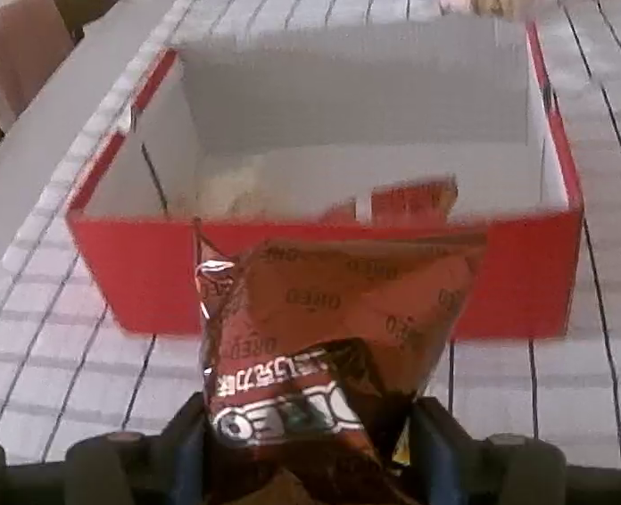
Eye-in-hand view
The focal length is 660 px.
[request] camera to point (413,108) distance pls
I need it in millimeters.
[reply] 508
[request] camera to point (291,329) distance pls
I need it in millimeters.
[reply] 137
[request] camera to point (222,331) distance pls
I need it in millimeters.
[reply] 139
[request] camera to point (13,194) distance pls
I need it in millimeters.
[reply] 578
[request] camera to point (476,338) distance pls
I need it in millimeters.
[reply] 380
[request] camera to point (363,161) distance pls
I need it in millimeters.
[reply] 523
